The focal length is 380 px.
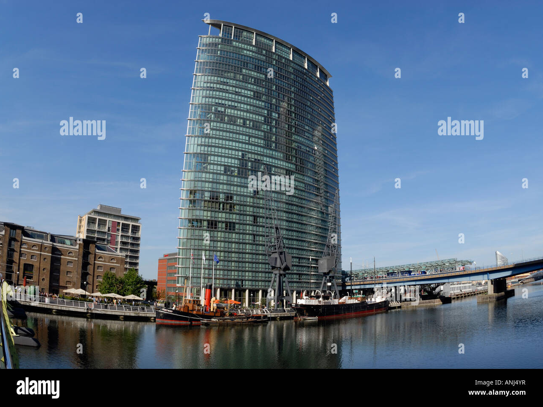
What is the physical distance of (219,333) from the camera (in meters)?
72.5

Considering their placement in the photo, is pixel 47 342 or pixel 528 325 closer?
pixel 47 342

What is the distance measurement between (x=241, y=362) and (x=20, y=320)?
48.8 m

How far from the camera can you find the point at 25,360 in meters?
40.1

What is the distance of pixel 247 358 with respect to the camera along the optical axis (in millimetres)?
48949

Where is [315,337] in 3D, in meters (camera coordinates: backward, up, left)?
(-71.53, -25.18, -8.25)

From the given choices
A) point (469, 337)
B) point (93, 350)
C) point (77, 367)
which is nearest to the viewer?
point (77, 367)

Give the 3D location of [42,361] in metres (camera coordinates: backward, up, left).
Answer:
(-40.55, -16.77, 24.40)

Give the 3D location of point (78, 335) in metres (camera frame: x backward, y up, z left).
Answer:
(-58.36, -20.23, 29.65)

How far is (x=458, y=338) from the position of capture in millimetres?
64804

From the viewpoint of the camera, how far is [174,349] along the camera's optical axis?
174 ft

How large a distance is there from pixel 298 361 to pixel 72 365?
84.8 feet

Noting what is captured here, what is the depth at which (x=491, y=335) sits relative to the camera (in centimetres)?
6562

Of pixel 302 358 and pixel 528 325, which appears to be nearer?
pixel 302 358

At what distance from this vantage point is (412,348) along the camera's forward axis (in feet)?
194

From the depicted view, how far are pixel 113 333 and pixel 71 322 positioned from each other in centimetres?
1501

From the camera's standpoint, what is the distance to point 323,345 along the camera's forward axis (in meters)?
62.1

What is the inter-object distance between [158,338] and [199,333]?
10135 mm

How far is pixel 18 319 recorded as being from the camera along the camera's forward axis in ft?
234

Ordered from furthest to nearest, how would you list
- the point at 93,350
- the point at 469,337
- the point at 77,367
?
the point at 469,337, the point at 93,350, the point at 77,367

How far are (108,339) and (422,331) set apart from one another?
58.8 meters

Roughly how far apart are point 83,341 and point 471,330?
224 feet

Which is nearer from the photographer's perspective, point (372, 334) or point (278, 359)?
point (278, 359)
